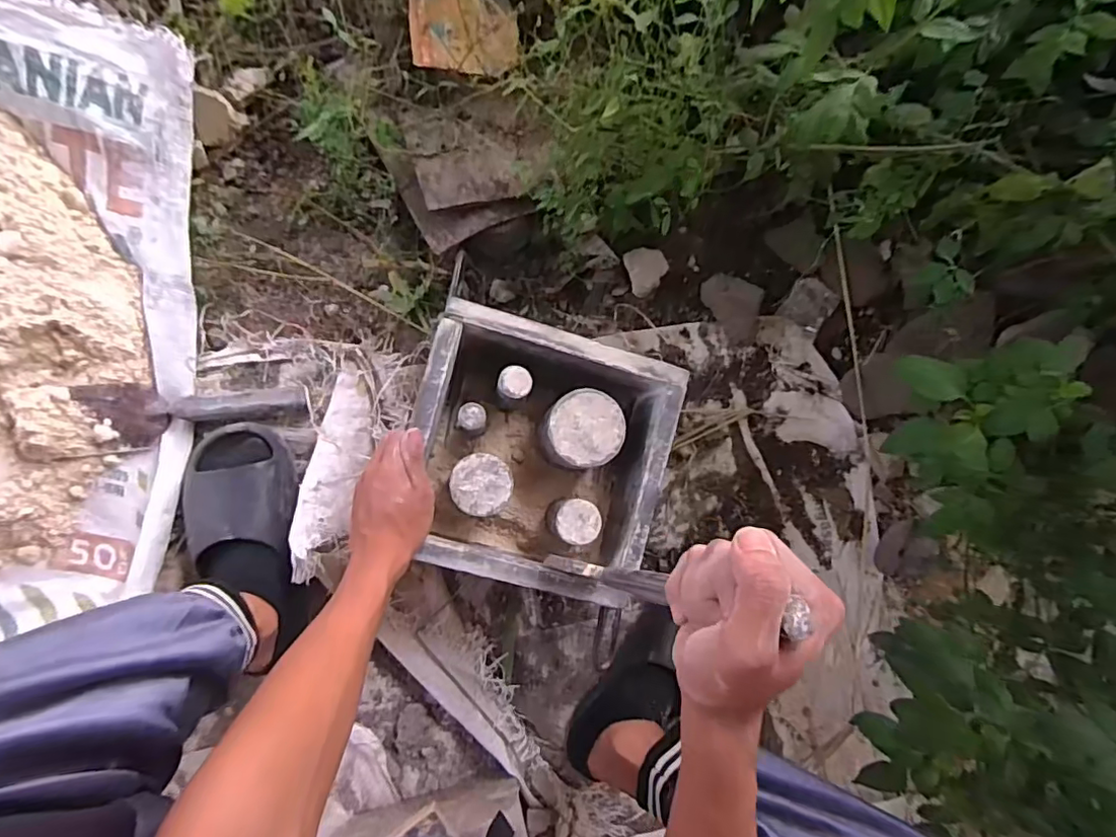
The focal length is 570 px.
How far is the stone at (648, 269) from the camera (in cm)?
67.2
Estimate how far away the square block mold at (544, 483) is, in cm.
57.7
